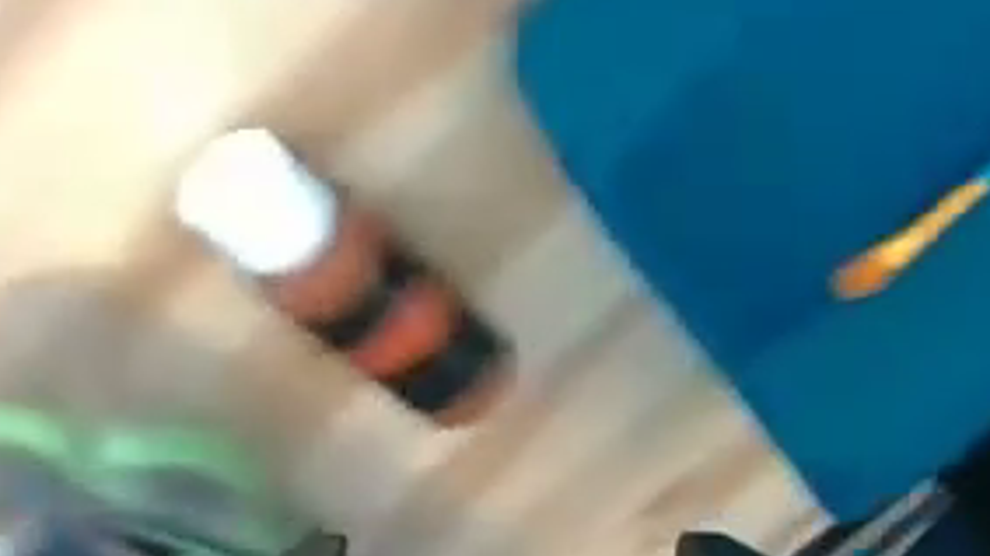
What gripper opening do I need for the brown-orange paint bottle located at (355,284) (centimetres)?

Approximately 3.0 centimetres.

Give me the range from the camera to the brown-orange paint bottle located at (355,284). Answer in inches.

It's roughly 10.6 inches from the lens.

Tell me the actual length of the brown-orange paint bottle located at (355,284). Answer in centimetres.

I'd put the brown-orange paint bottle located at (355,284) at 10.0 centimetres.

